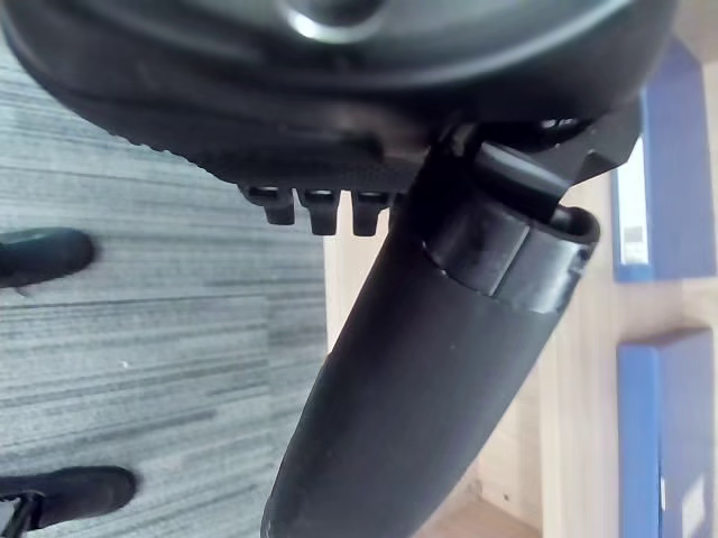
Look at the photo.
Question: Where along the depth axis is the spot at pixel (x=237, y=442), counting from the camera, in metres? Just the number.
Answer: 0.587

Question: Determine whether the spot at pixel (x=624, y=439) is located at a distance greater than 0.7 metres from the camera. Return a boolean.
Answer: False

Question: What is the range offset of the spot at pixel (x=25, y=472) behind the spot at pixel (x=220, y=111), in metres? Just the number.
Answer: 0.396

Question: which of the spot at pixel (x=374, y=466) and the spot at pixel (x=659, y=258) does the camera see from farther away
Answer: spot at pixel (x=659, y=258)

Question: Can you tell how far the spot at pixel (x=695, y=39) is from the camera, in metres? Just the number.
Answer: 0.408

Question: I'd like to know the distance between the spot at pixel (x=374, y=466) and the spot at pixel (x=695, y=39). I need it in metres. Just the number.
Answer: 0.638

